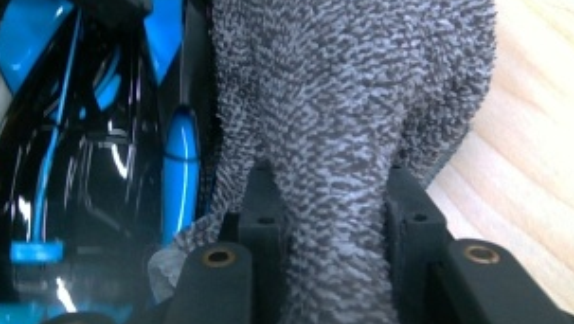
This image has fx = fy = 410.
estimated 3D distance, the cloth @ (343, 80) to the car @ (76, 156) - 6.4 centimeters
depth at pixel (499, 196) - 12.4 centimeters
Euclidean pixel (489, 36)–pixel (415, 54) - 2.4 centimeters
range pixel (527, 74) to pixel (499, 196) - 4.5 centimeters
